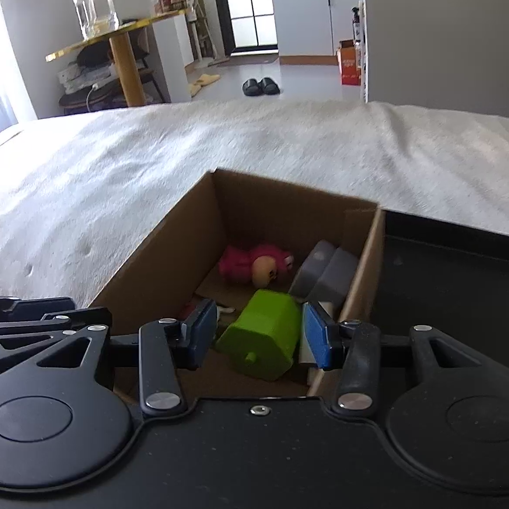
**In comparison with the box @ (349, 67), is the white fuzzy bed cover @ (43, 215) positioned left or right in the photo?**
Left

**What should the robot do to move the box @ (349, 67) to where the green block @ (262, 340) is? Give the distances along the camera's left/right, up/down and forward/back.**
Left 585mm, then down 1116mm, then back 1695mm

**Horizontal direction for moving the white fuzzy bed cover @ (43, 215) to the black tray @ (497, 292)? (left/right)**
Right

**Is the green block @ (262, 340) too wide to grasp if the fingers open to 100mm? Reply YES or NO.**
NO

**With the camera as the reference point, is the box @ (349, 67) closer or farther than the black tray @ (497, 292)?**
Farther

